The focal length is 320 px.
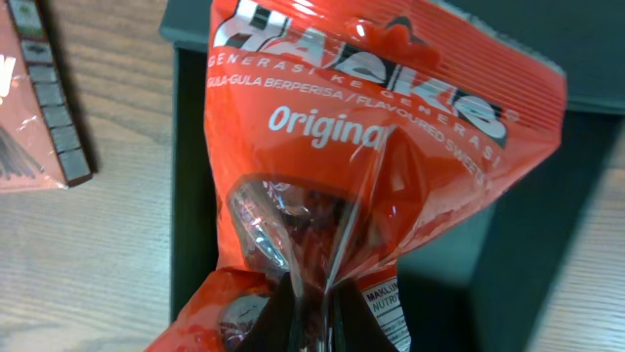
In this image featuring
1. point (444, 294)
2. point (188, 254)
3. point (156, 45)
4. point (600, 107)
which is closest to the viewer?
point (600, 107)

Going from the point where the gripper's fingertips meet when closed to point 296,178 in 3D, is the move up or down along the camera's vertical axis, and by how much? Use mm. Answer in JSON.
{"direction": "up", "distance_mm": 33}

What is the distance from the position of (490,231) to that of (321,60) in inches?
7.87

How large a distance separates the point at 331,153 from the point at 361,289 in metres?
0.05

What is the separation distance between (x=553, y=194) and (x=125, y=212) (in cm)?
29.1

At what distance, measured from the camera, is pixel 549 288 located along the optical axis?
0.15 metres

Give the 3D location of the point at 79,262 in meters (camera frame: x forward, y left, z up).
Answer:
(0.269, 0.202, -0.074)

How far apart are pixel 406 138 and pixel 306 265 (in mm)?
40

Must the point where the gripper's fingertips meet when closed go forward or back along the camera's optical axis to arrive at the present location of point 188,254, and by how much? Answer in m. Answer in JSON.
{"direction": "forward", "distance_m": 0.081}

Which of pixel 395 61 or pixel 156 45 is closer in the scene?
pixel 395 61

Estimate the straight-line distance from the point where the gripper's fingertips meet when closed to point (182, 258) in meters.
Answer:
0.10

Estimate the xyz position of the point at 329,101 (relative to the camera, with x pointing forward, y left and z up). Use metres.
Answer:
(0.077, -0.003, 0.018)

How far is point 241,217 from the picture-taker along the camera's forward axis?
88mm

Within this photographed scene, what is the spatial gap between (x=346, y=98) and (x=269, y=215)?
0.04m

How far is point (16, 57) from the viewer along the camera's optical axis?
0.20 meters

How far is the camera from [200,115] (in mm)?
153

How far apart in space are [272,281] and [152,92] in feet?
0.62

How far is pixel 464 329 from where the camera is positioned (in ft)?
0.76

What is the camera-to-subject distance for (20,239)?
0.27 metres

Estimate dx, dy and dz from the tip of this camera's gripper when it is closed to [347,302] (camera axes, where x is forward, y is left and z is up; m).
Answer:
(-0.023, -0.008, 0.005)

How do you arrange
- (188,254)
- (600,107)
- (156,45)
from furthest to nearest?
(156,45) → (188,254) → (600,107)

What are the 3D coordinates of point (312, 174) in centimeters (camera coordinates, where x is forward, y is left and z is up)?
(7.7, 0.1, 0.1)

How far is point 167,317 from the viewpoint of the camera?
0.28 metres

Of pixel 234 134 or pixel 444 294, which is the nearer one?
pixel 234 134

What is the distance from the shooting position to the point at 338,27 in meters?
0.08

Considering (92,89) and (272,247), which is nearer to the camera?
(272,247)

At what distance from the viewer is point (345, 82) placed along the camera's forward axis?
0.08m
